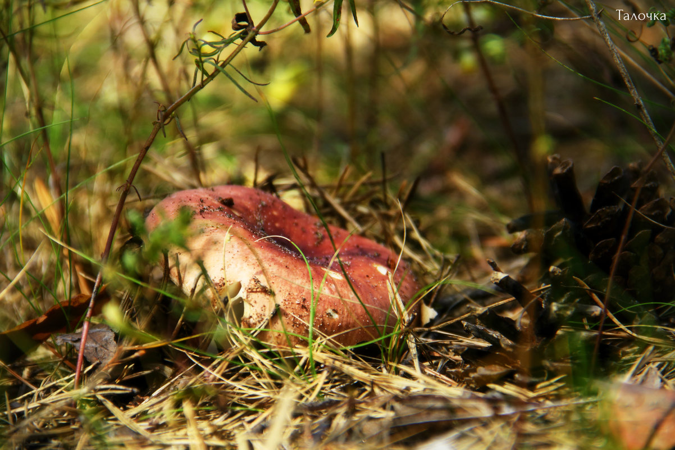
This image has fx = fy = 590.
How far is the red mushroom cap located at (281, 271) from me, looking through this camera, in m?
0.159 m
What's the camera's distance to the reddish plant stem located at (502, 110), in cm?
25.0 cm
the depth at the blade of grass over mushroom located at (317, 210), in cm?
15.1 cm
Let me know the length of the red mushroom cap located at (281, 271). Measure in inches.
3.1 in
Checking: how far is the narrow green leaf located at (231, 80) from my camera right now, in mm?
148 mm
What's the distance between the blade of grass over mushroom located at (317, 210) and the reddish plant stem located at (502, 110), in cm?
13.3 cm
